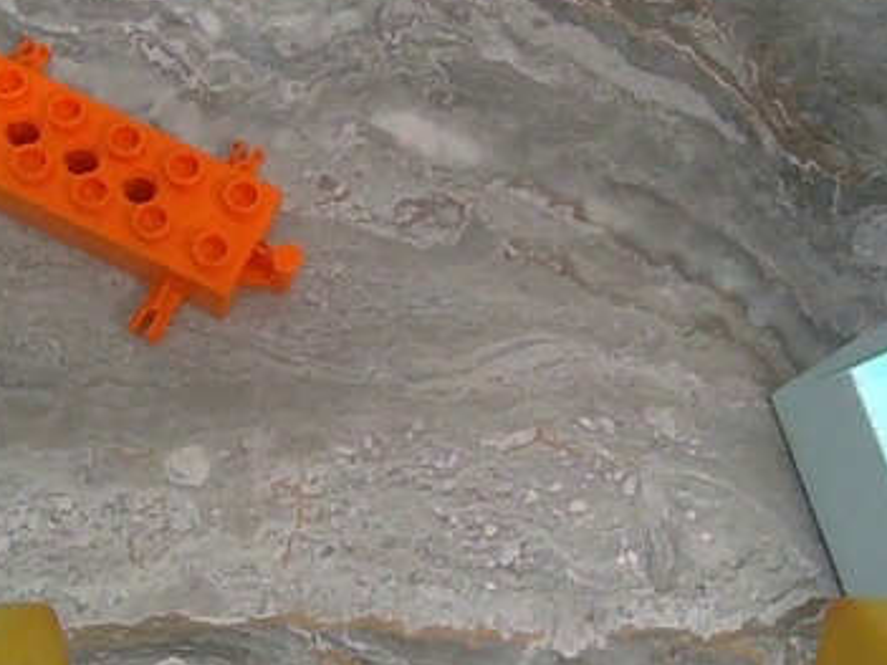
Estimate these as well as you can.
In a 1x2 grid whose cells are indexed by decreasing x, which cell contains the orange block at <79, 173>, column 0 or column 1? column 1
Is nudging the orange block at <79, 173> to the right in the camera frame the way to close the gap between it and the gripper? yes
